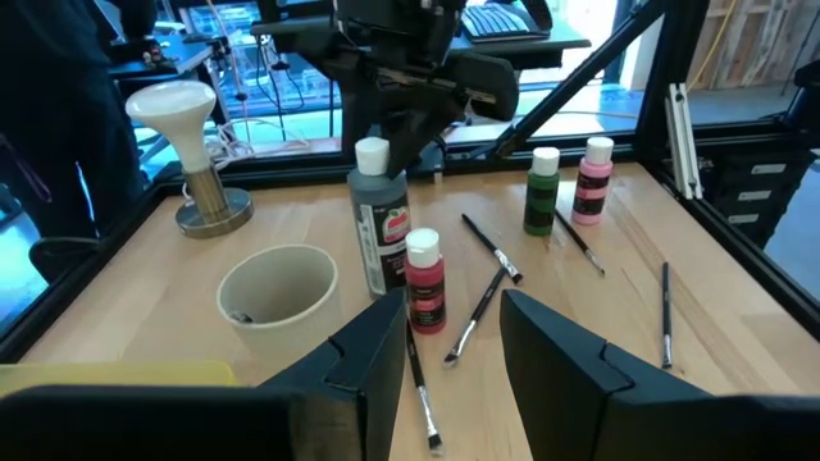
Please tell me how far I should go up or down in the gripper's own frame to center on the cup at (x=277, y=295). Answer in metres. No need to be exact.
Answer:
Go 0.10 metres down.
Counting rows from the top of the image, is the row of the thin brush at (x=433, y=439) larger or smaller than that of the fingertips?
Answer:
The row number is larger for the thin brush at (x=433, y=439).
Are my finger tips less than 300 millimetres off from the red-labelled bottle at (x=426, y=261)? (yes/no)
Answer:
Yes
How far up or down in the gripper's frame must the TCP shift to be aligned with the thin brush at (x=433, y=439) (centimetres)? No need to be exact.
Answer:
Shift 18 centimetres down.
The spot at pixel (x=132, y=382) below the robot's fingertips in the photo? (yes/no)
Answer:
Yes.
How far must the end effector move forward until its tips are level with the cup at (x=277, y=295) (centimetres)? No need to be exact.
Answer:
Estimated 20 centimetres.
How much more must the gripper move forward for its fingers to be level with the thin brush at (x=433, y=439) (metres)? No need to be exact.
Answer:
The thin brush at (x=433, y=439) is 0.13 metres ahead.
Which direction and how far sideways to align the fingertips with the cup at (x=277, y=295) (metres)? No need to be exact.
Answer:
0.12 metres left, approximately.
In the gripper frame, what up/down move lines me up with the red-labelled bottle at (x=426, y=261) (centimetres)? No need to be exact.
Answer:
It's 8 centimetres down.
